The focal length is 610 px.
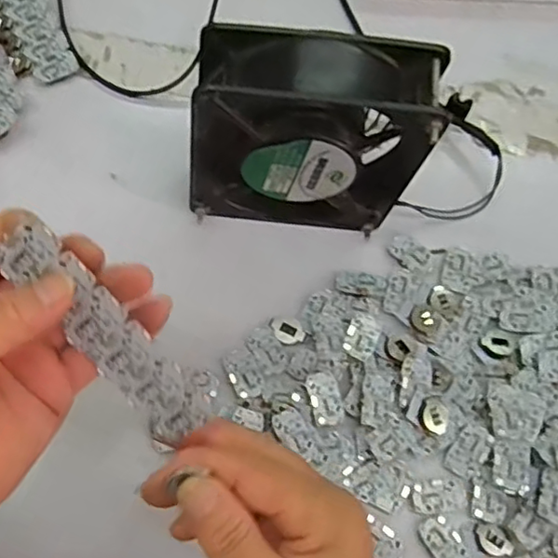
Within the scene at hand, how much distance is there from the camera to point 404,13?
1.558ft

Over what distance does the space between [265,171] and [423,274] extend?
0.398 feet

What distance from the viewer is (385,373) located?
0.365 m

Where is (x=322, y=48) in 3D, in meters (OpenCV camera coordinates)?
(0.019, -0.108, 0.312)

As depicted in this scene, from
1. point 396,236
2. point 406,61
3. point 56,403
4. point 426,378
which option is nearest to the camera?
point 56,403

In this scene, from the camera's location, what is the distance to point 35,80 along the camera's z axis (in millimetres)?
412

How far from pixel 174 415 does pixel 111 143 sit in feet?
0.722

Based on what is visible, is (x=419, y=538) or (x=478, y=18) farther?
(x=478, y=18)

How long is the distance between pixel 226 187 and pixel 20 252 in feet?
0.551

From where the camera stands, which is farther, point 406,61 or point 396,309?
point 396,309

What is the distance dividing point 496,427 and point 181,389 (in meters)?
0.201

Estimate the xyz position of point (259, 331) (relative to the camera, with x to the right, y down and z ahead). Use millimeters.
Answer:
(-13, 32, 367)

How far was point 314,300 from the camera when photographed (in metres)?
0.378

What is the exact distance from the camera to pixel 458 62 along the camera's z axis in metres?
0.463

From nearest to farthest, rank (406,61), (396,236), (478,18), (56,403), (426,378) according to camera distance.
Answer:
(56,403), (406,61), (426,378), (396,236), (478,18)

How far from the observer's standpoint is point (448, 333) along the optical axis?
38.2cm

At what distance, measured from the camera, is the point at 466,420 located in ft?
1.191

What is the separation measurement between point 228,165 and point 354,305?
0.112m

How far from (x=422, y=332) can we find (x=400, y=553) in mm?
127

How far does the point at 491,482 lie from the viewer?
35.0 centimetres

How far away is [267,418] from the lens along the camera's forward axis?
334 mm

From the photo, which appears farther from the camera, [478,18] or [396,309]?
[478,18]

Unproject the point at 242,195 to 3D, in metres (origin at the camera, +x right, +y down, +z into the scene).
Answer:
(-0.023, -0.049, 0.374)
